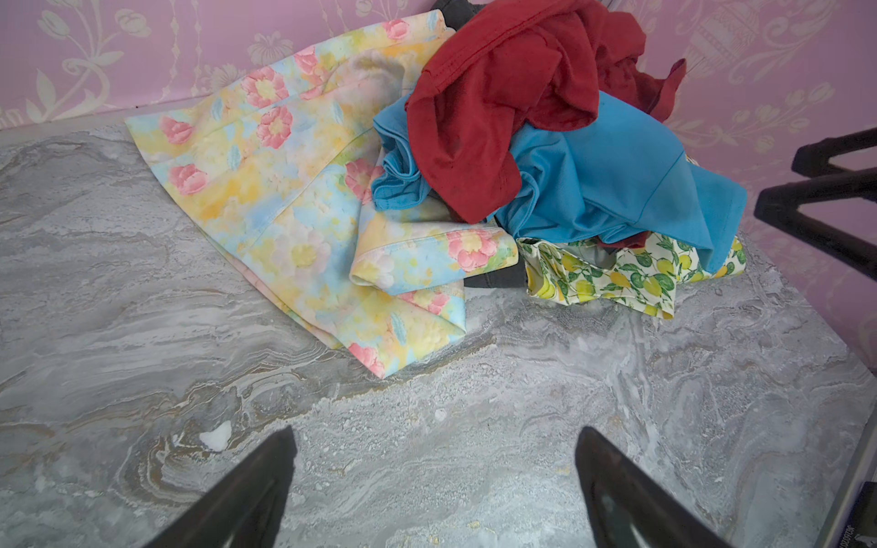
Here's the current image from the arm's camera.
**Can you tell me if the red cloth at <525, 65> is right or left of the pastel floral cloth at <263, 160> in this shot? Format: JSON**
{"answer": "right"}

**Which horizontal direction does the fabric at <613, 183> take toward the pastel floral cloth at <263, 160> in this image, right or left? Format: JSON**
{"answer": "left"}

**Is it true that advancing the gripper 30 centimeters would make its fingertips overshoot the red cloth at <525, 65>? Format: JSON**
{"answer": true}

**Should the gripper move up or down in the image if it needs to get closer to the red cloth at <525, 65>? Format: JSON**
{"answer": "up"}

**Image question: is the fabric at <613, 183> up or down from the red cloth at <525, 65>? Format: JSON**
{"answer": "down"}

